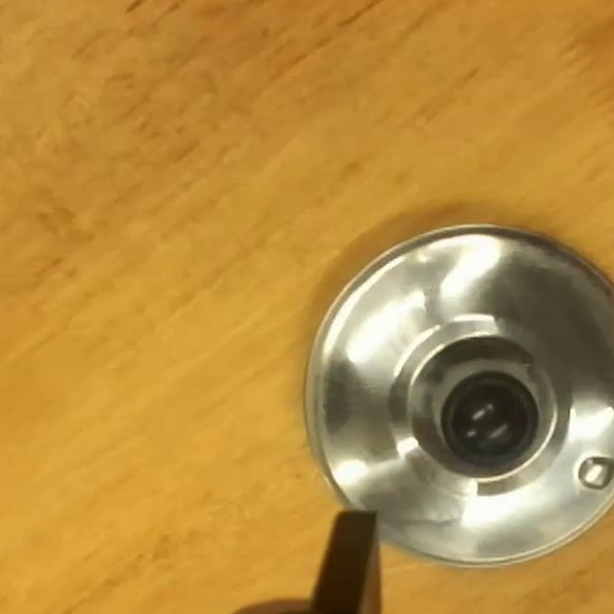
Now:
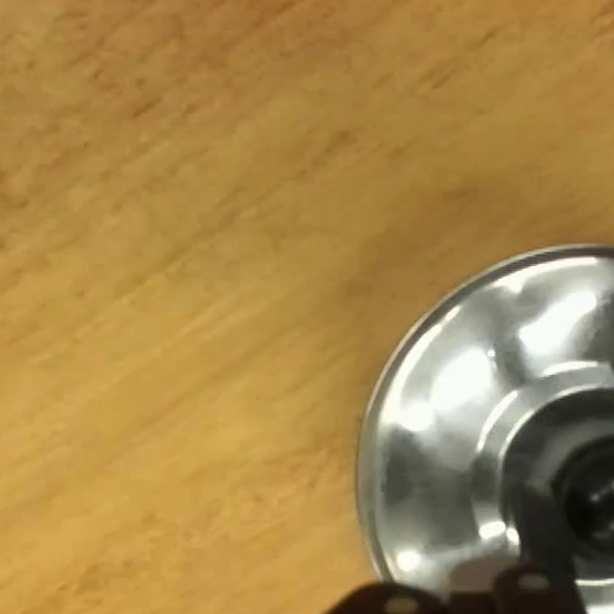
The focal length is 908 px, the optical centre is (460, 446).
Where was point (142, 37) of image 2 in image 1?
[181, 93]
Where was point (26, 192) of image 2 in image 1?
[92, 228]
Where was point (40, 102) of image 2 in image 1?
[98, 152]
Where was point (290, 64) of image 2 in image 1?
[305, 109]
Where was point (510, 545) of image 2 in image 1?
moved
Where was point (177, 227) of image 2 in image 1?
[218, 250]
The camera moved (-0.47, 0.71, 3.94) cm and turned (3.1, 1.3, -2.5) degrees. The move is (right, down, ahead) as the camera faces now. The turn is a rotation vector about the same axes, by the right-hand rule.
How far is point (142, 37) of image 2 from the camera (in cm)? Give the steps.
Same point in image 1: (181, 93)
Lens distortion: small
Corrected for the turn = (181, 93) rotated by (-3.1, -1.3, 2.5) degrees = (178, 134)
Shift in y = 134 - 37 = 97 px
Pixels from centre = 134 - 446 = -312 px
Depth = (focal length * move down - pixels from centre * move ahead) / shift = (908 * 0.71 - (-312) * 3.94) / 97 = (644.68 - (-1229.28)) / 97 = 1873.96 / 97 = 19.3 cm
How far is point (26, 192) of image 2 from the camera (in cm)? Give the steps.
Same point in image 1: (92, 228)
Lens distortion: small
Corrected for the turn = (92, 228) rotated by (-3.1, -1.3, 2.5) degrees = (81, 261)
Shift in y = 261 - 192 = 69 px
Pixels from centre = 261 - 446 = -185 px
Depth = (focal length * move down - pixels from centre * move ahead) / shift = (908 * 0.71 - (-185) * 3.94) / 69 = (644.68 - (-728.9)) / 69 = 1373.58 / 69 = 19.9 cm
